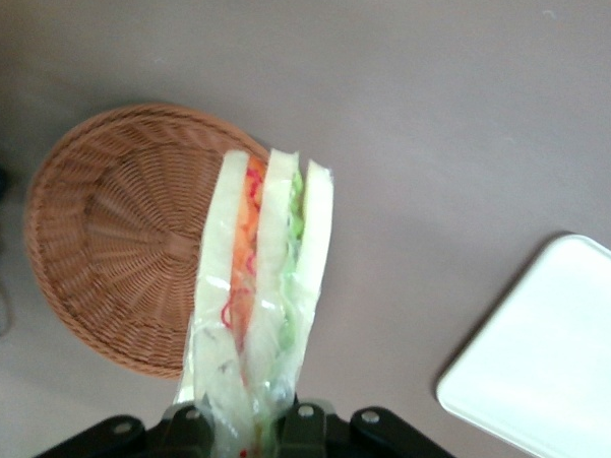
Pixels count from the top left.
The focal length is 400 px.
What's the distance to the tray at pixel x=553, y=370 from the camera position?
About 48.3 cm from the camera.
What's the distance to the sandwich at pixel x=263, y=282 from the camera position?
About 12.6 cm from the camera.
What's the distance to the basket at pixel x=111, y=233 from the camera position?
About 43.3 cm from the camera.
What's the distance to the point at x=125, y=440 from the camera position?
About 9.8 cm from the camera.
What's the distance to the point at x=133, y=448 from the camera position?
About 9.9 cm from the camera.
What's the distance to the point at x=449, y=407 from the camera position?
About 49.6 cm from the camera.
